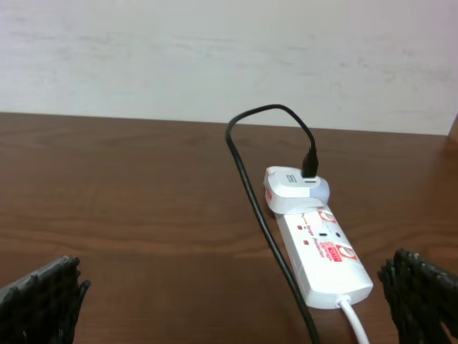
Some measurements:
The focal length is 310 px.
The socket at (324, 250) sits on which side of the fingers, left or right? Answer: right
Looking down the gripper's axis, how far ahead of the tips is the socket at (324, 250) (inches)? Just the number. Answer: 6.8
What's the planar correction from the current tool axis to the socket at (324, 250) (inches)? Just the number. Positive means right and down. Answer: 3.8, 5.0
